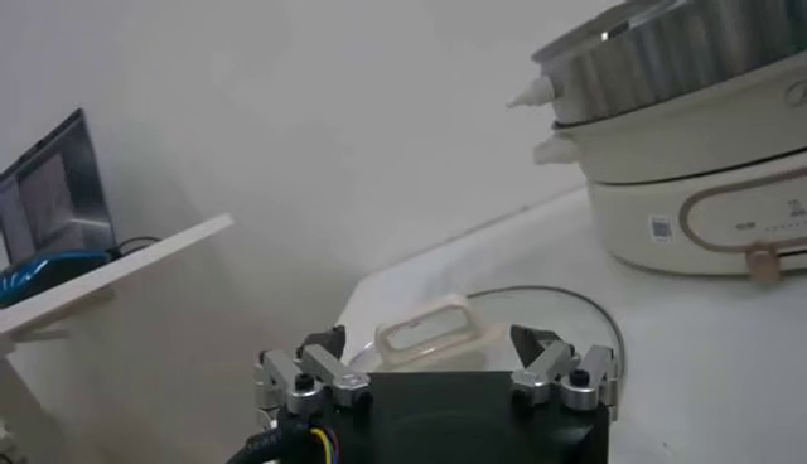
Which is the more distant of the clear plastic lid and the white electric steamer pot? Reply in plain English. That would be the clear plastic lid.
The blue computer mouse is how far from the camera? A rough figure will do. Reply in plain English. 17 inches, roughly.
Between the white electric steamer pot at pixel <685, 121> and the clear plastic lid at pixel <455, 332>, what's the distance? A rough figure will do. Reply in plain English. Somewhere around 9 inches.
